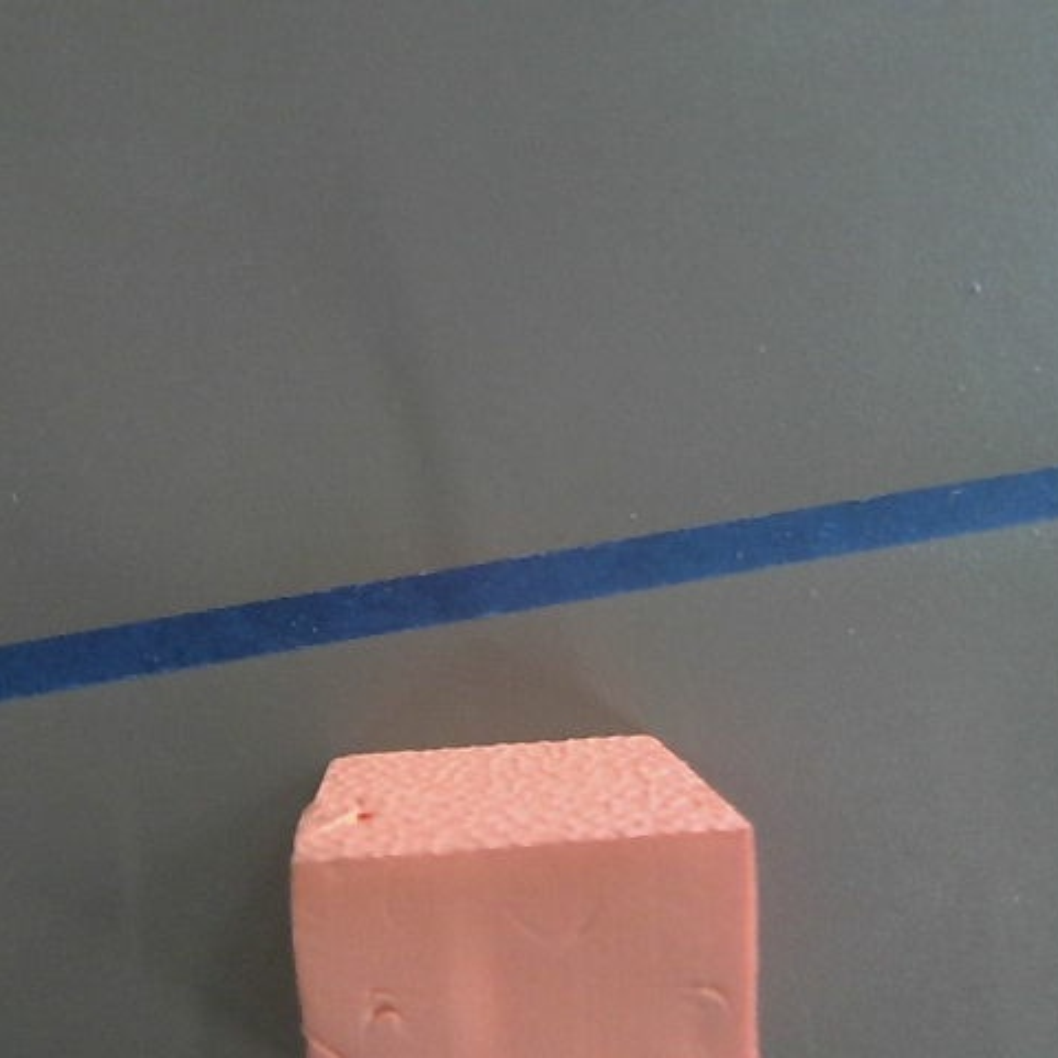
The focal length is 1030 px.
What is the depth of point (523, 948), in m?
0.128
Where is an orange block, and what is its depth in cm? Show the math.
Position in the image: (536, 898)
Edge pixels: (294, 897), (754, 897)
Apparent size = 754 - 294 = 460 px
Actual size ≈ 5.8 cm
Depth = focal length × actual size / apparent size = 1030 × 5.8 / 460 = 13.0 cm
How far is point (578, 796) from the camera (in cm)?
14.9
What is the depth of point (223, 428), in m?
0.184
